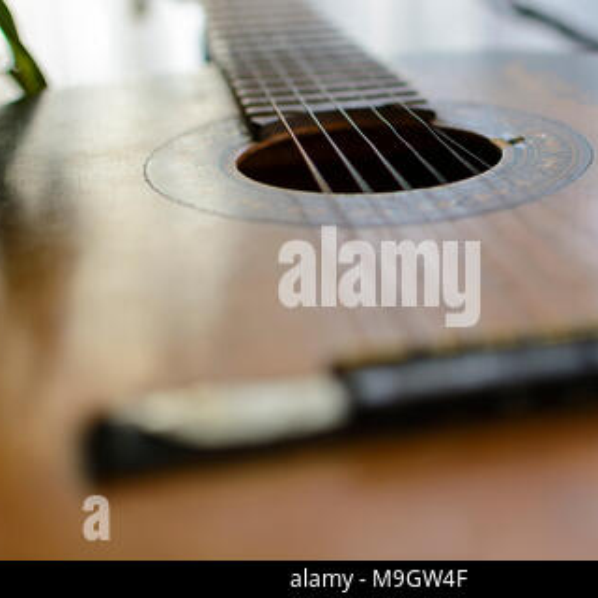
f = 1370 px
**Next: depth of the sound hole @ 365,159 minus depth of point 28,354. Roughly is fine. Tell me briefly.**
by 138 millimetres

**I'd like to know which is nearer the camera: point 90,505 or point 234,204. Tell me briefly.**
Point 90,505.

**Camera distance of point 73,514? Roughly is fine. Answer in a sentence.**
I'd estimate 276 millimetres.

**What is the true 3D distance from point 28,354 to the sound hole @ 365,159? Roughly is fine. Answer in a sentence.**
It's about 167 millimetres.

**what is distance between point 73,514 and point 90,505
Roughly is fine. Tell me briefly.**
Close to 4 millimetres.

